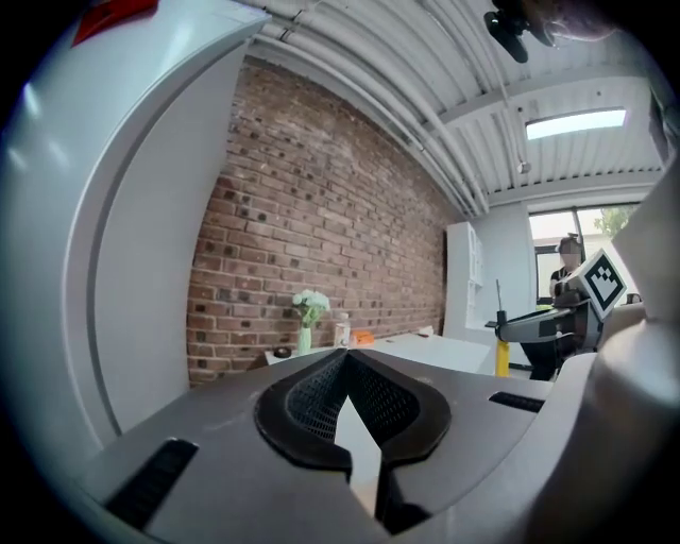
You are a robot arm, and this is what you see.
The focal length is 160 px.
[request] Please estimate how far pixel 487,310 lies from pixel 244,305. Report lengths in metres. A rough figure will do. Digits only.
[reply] 3.1
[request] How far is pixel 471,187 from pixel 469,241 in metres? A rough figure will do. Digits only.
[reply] 1.0
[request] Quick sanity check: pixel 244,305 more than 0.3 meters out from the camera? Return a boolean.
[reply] true
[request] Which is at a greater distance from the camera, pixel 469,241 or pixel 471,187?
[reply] pixel 471,187
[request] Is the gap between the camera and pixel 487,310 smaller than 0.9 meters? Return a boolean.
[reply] false
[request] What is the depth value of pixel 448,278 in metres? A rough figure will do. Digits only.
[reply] 1.6
